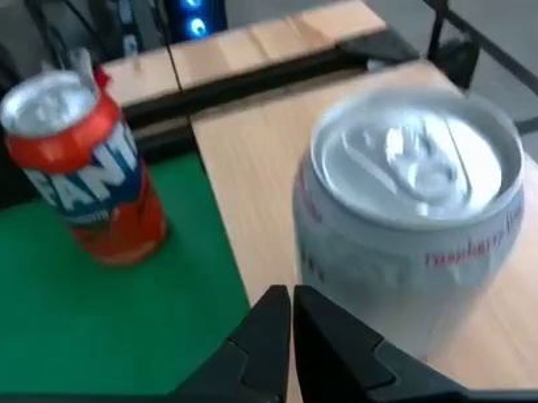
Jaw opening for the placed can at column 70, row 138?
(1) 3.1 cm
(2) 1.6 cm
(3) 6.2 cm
3
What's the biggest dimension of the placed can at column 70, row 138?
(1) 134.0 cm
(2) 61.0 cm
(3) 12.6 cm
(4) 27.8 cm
3
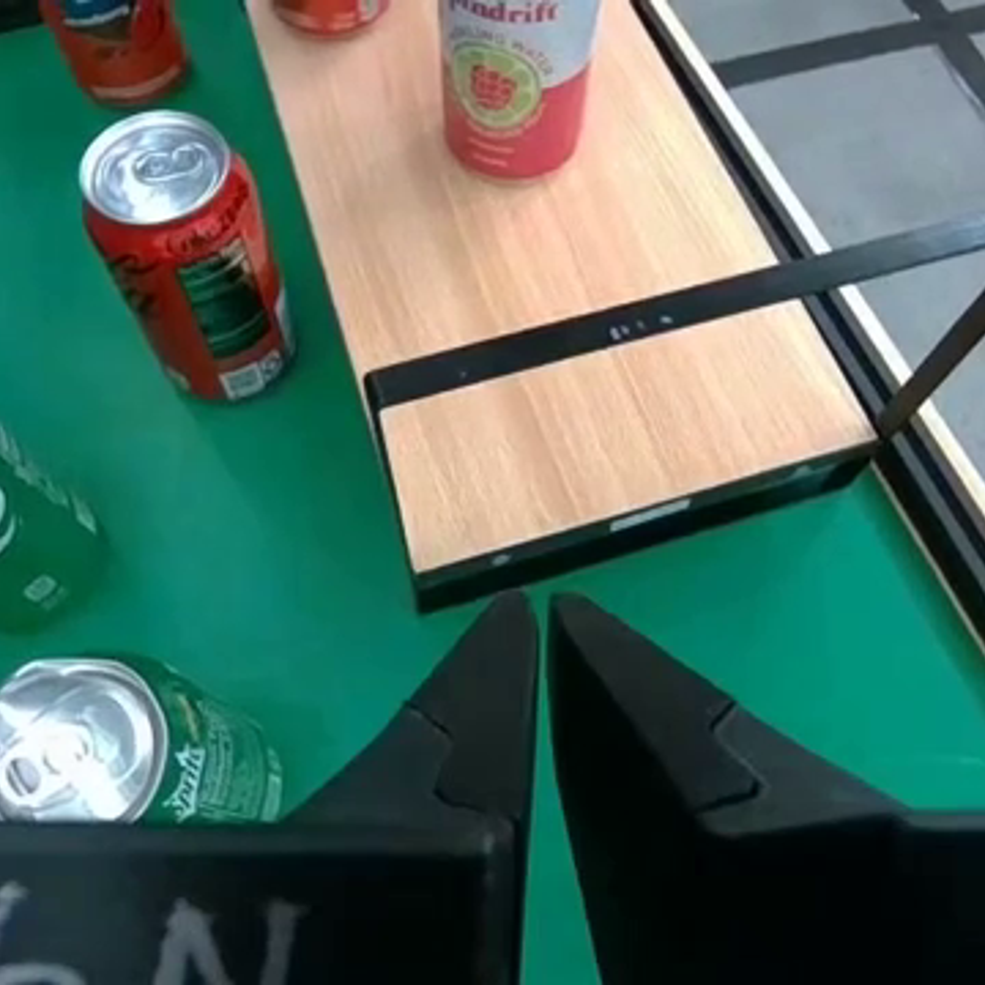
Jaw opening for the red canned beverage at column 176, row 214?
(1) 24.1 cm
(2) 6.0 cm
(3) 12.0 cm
2
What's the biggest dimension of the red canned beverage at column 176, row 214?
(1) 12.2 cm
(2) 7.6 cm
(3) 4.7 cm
1
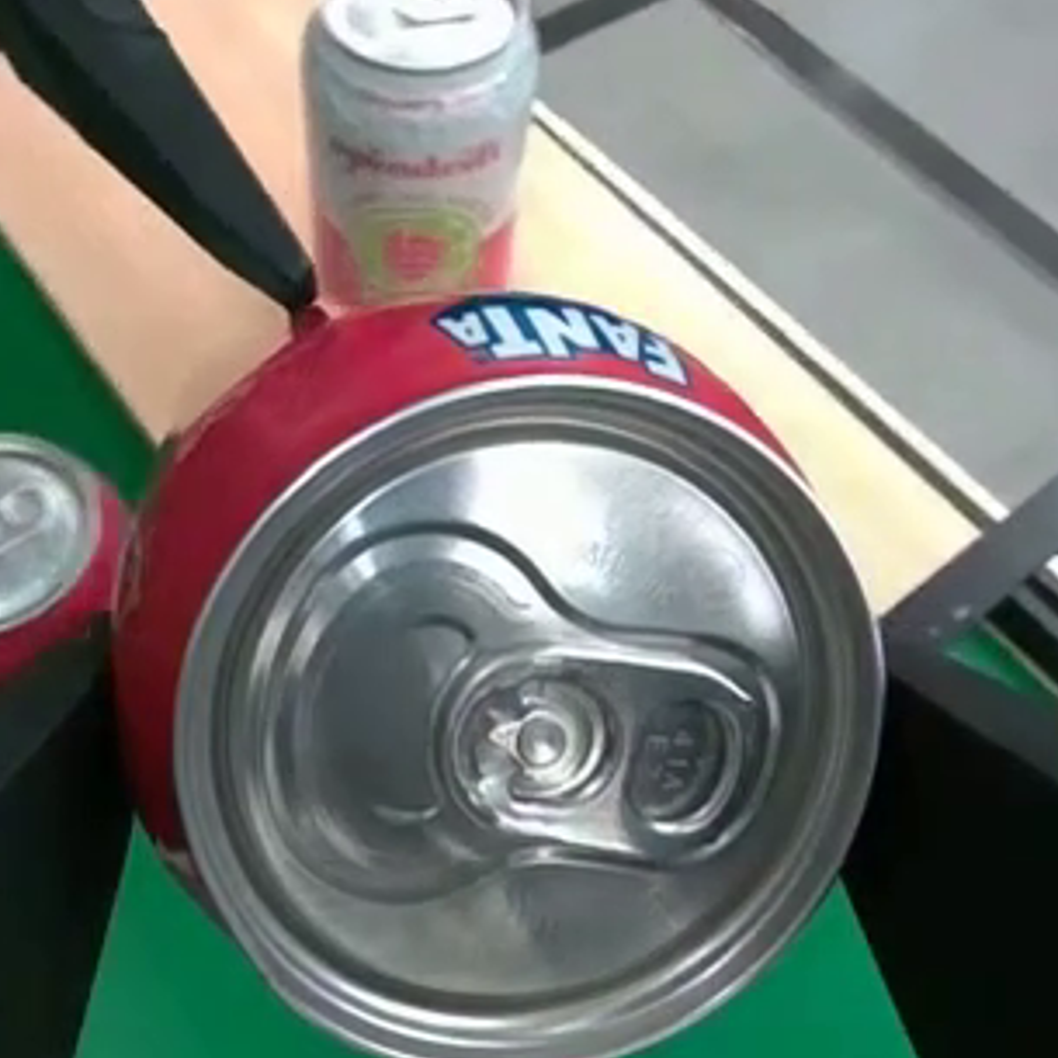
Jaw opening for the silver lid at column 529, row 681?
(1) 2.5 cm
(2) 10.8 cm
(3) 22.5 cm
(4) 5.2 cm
4
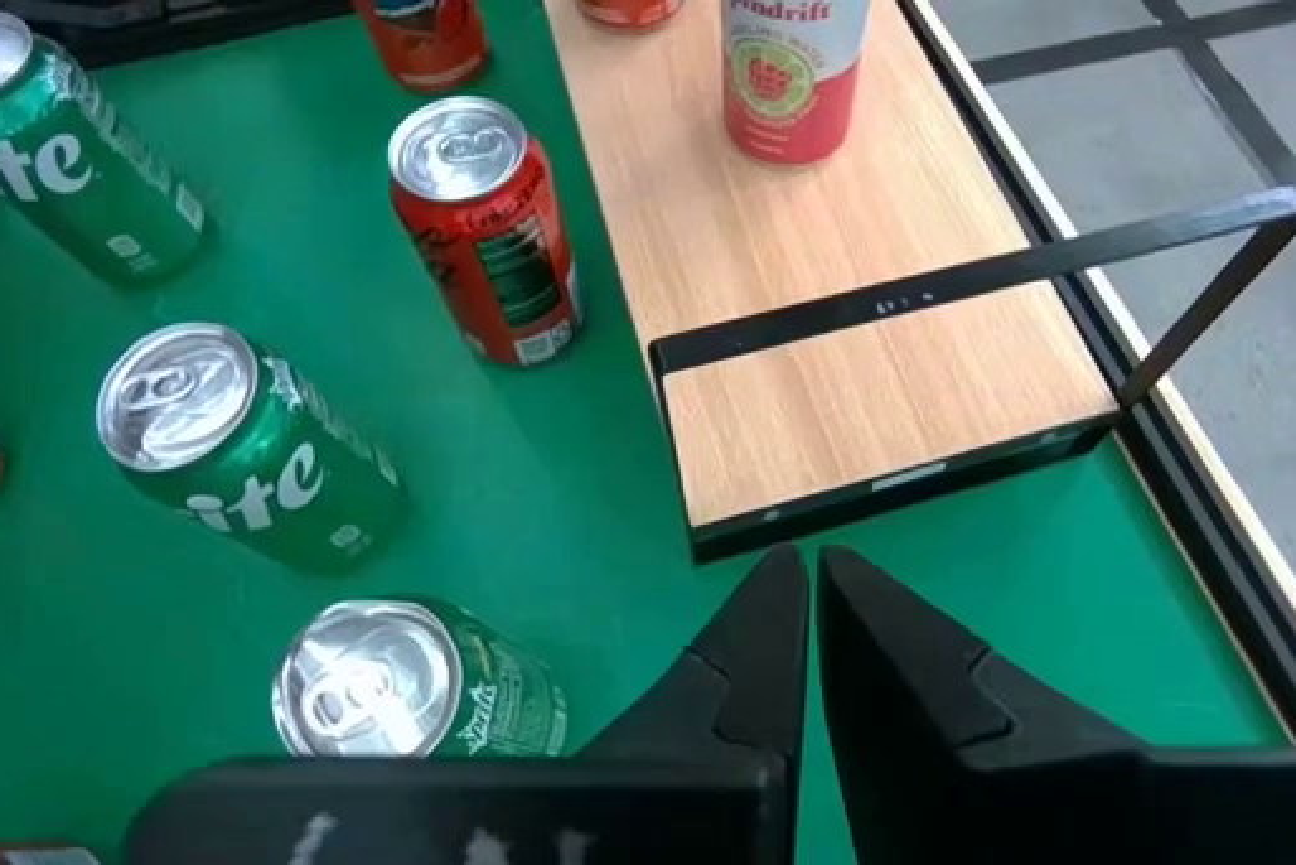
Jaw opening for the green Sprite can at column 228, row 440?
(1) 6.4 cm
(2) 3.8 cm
1
